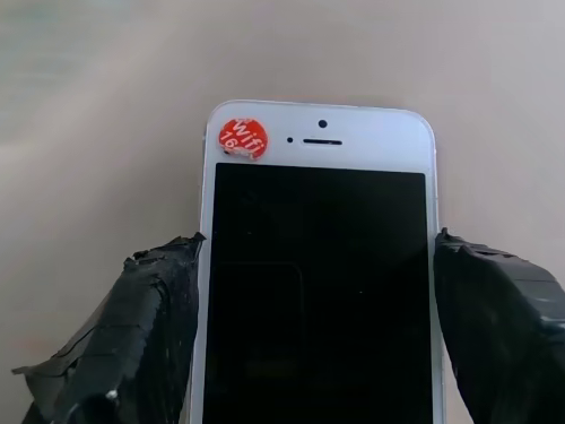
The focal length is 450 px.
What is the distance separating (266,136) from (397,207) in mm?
36

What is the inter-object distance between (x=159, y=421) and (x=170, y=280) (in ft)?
0.07

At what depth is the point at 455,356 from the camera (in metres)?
0.09

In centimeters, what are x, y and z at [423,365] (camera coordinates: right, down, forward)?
(3.0, 3.3, 9.7)

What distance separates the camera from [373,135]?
0.11 meters

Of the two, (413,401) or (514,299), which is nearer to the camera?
(514,299)

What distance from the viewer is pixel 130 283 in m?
0.07

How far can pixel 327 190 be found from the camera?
10.6cm

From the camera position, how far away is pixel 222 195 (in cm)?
10.5

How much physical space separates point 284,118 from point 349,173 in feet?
0.07

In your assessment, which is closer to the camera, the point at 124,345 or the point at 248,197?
the point at 124,345

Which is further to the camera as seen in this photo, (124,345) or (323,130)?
(323,130)

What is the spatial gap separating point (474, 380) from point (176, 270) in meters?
0.06

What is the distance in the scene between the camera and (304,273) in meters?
0.10

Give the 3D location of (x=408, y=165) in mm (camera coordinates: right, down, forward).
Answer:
(31, -11, 110)

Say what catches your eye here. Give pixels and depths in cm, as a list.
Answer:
- round red sticker (244,137): 10.9 cm
- white smartphone (318,312): 9.8 cm

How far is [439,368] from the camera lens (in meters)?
0.10

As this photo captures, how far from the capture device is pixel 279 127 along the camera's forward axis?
110 millimetres
